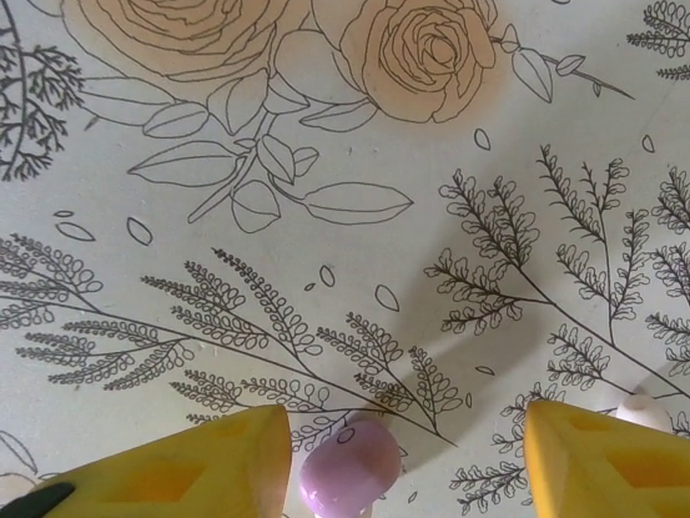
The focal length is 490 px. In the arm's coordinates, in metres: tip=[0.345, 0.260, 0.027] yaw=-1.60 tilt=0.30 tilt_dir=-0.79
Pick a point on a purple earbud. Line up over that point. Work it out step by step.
Purple earbud: pixel (349, 477)
Where the gripper would land: (395, 392)
Gap right in the image ≈ -0.012 m
Gap up in the image ≈ -0.012 m
Image right, in the arm's axes = (cos(yaw), sin(yaw)) = (cos(-1.60), sin(-1.60)) = (-0.029, -1.000)
Image up, in the arm's axes = (-sin(yaw), cos(yaw)) = (1.000, -0.029)
Move = gap right × image right + gap up × image up = -0.012 × (-0.029, -1.000) + (-0.012) × (1.000, -0.029) = (-0.012, 0.012) m
Target = tip + move = (0.345, 0.260) + (-0.012, 0.012) = (0.333, 0.272) m
Distance to move = √((-0.012)² + 0.012²) = 0.017 m
Lined up to begin with (within 0.02 m)? 0.017 < 0.02, so yes
